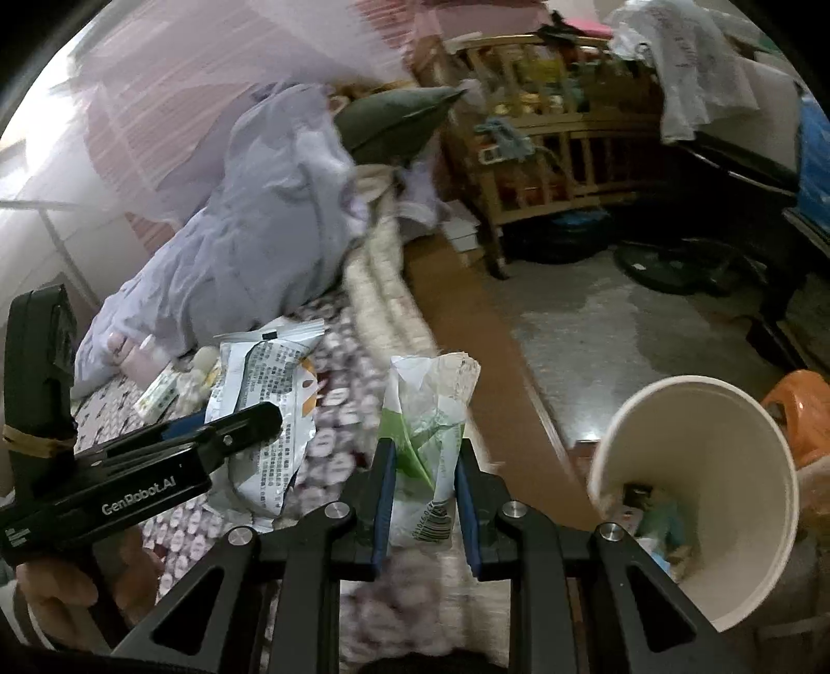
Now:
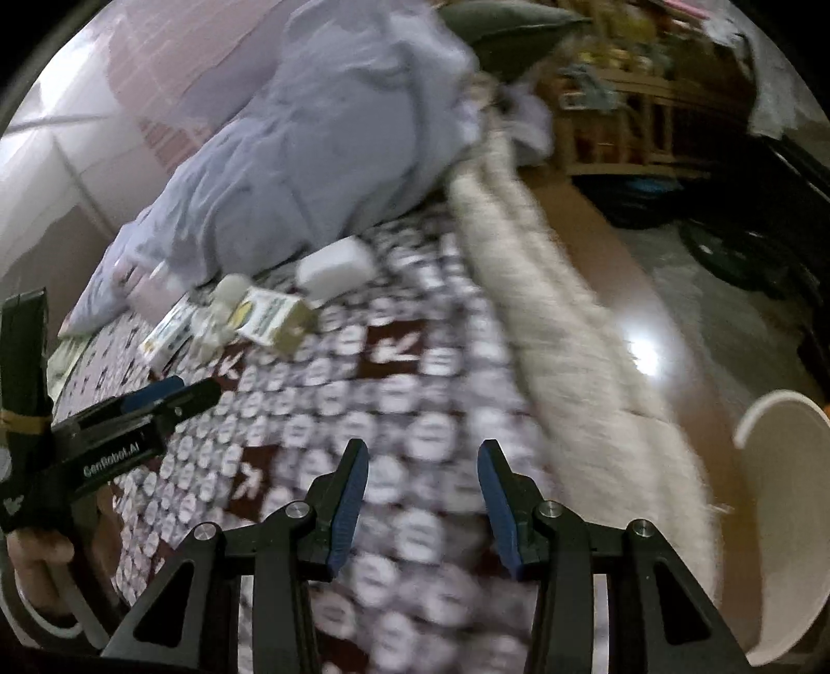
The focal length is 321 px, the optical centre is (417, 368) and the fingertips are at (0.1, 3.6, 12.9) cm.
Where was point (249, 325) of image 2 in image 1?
[219, 384]
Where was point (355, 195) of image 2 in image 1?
[284, 285]
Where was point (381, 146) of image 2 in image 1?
[296, 247]
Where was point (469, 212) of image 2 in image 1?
[352, 291]
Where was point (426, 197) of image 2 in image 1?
[335, 280]
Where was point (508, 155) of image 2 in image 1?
[387, 238]
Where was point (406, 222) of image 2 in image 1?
[325, 299]
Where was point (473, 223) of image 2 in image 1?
[353, 300]
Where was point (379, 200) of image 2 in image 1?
[302, 286]
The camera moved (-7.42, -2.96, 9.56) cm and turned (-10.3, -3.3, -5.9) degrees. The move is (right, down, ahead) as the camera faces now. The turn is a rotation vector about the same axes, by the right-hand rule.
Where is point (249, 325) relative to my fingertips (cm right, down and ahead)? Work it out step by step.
In image 1: (219, 384)
Lens distortion: too large to triangulate
Estimated depth ≈ 27.2 cm
Right of the camera ≈ -15.9 cm
Down from the camera ≈ -4.1 cm
From the fingertips = (right, down, depth) - fingertips = (-15.9, -4.1, 27.2) - (0.1, 3.6, 12.9) = (-16.0, -7.7, 14.3) cm
Between the fingers? no
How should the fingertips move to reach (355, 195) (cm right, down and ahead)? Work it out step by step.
In image 1: (284, 285)
Lens distortion: too large to triangulate
Estimated depth ≈ 24.5 cm
Right of the camera ≈ -5.4 cm
Down from the camera ≈ -15.0 cm
From the fingertips = (right, down, depth) - fingertips = (-5.4, -15.0, 24.5) - (0.1, 3.6, 12.9) = (-5.5, -18.6, 11.6) cm
Between the fingers? no
